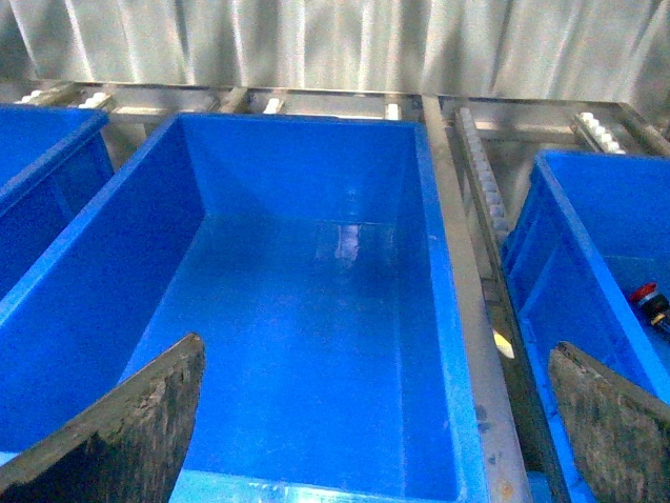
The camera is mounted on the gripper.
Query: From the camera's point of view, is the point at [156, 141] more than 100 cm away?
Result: no
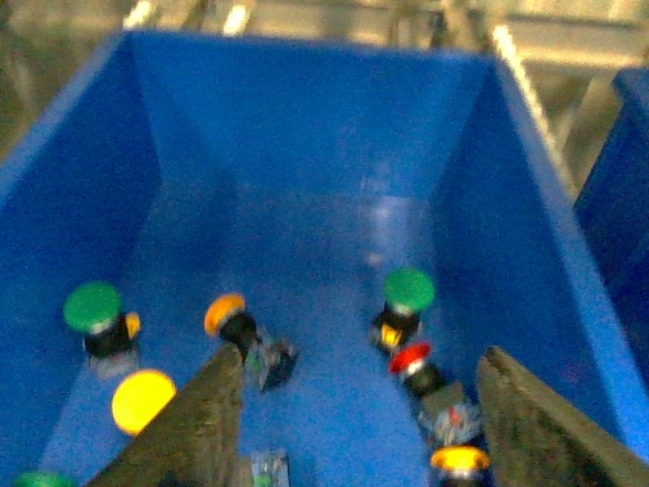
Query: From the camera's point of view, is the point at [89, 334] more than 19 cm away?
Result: yes
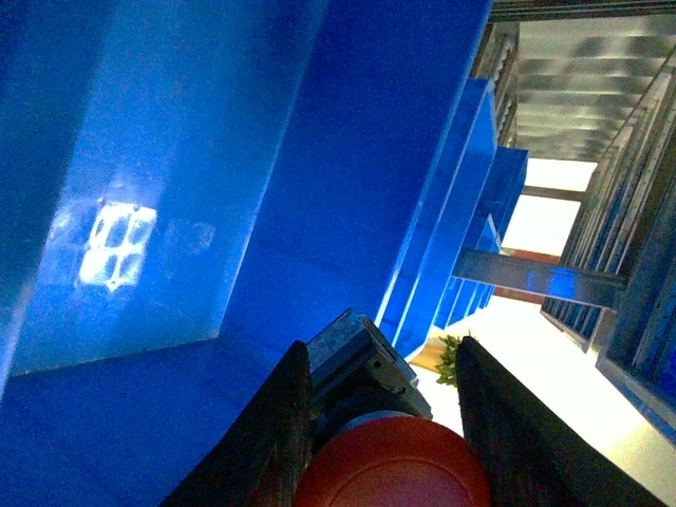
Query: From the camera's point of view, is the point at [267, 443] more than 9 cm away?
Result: no
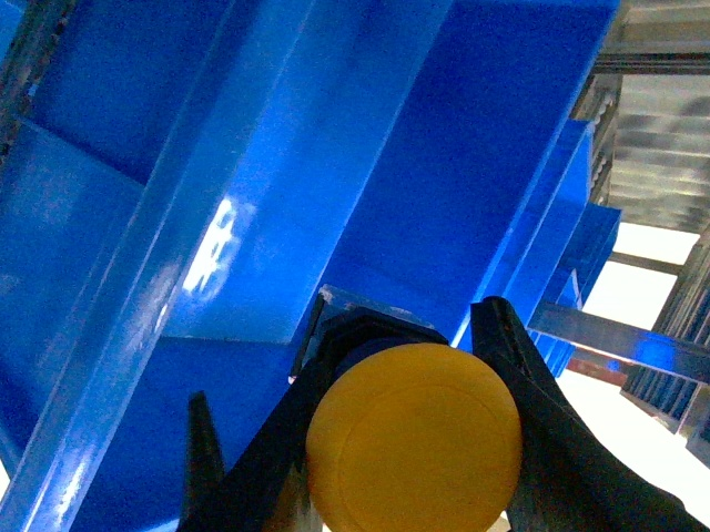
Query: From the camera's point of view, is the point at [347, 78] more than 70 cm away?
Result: no
